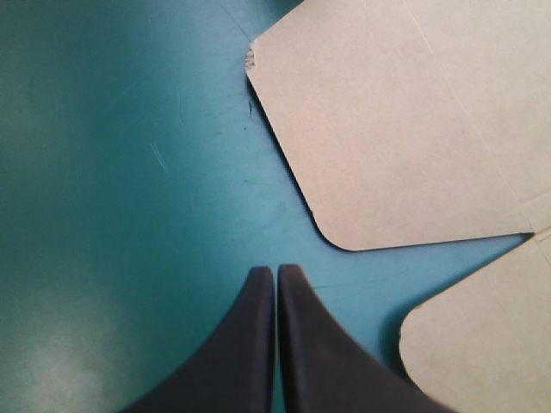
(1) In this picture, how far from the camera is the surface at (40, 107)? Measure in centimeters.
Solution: 22.3 centimeters
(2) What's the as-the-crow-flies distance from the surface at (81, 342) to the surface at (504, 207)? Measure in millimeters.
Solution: 212 millimeters
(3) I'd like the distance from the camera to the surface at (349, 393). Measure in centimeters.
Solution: 6.2 centimeters
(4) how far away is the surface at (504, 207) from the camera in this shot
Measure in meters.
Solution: 0.216 meters
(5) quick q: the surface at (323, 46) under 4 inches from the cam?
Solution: No
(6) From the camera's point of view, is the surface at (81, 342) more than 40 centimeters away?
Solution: No
